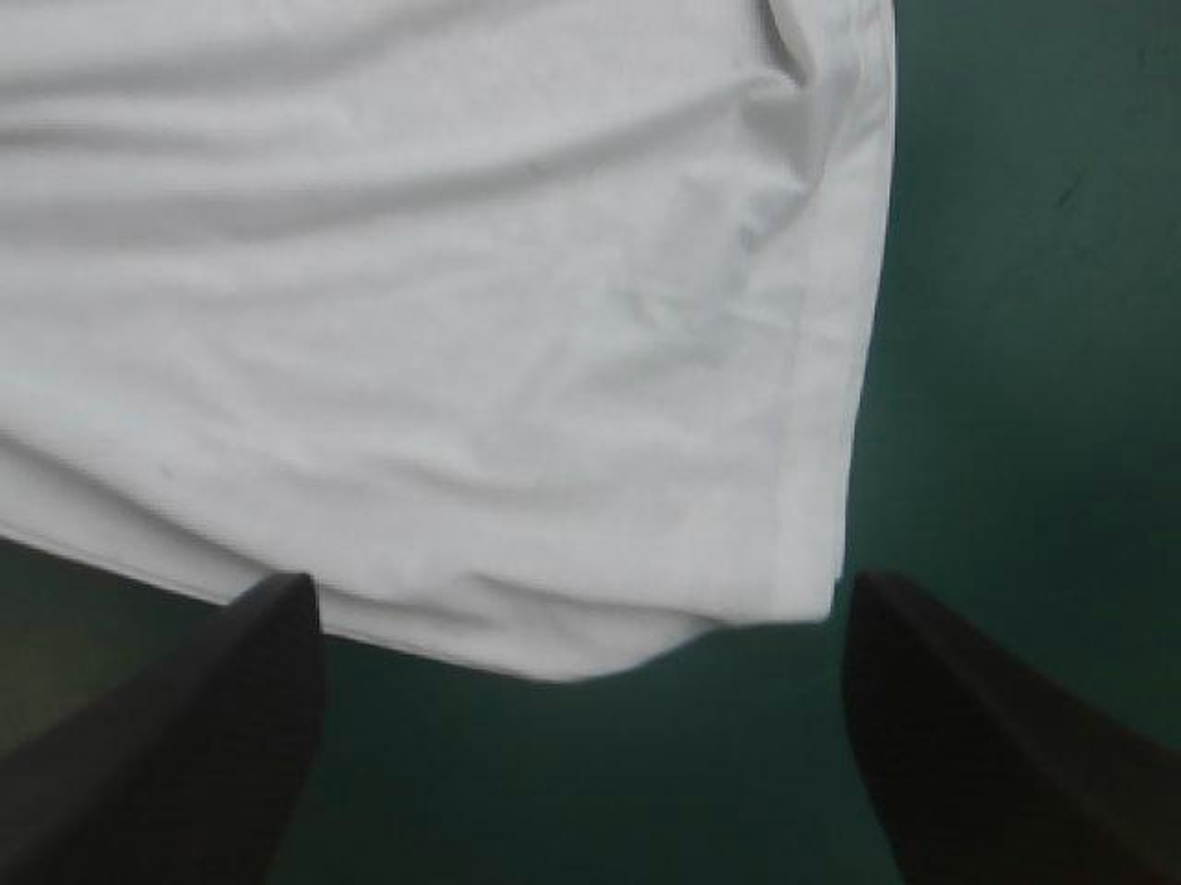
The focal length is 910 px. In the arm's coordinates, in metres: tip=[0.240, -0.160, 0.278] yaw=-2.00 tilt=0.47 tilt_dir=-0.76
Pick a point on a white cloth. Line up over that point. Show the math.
White cloth: pixel (453, 308)
Where the gripper would land: (499, 537)
Gap right in the image ≈ -0.013 m
Gap up in the image ≈ 0.080 m
Image right, in the arm's axes = (cos(yaw), sin(yaw)) = (cos(-2.00), sin(-2.00)) = (-0.416, -0.909)
Image up, in the arm's axes = (-sin(yaw), cos(yaw)) = (0.909, -0.416)
Move = gap right · image right + gap up · image up = -0.013 · (-0.416, -0.909) + 0.080 · (0.909, -0.416) = (0.078, -0.021) m
New position = tip + move = (0.240, -0.160) + (0.078, -0.021) = (0.318, -0.181) m
Distance to move = √(0.078² + (-0.021)²) = 0.081 m
Lined up to begin with (within 0.02 m)? 0.081 ≥ 0.02, so no
